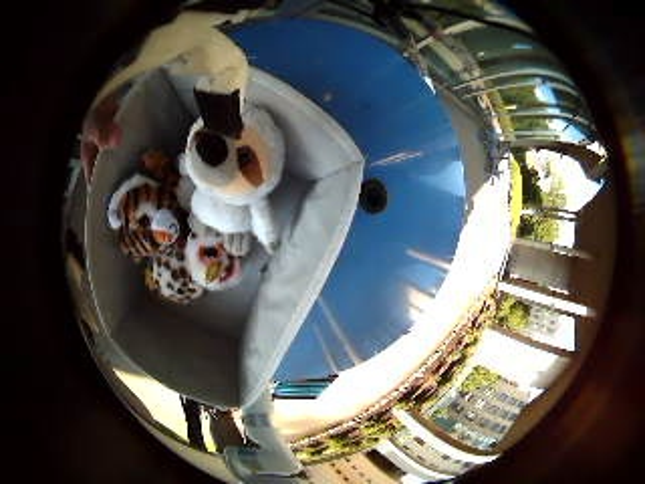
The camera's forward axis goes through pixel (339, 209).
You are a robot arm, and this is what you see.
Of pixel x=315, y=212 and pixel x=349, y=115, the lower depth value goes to pixel x=315, y=212.
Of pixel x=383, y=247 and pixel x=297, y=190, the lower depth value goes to pixel x=297, y=190.
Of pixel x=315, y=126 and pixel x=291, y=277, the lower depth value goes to pixel x=315, y=126.
